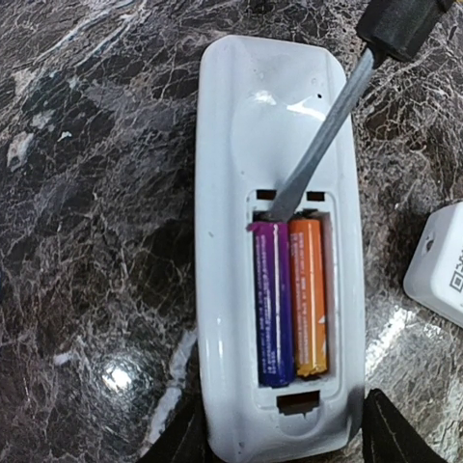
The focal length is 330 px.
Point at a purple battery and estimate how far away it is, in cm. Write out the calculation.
Pixel: (272, 256)
Edge pixels: (268, 223), (278, 386)
Size in the image = √((278 - 268)² + (386 - 223)²) = 163 px
Real size ≈ 4.2 cm
Distance = focal length × real size / size in the image = 330 × 4.2 / 163 = 8.5 cm
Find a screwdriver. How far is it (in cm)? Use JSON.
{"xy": [394, 28], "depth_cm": 5.9}
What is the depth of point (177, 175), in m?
0.11
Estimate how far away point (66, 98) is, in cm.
10.7
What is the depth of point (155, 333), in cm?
9.8
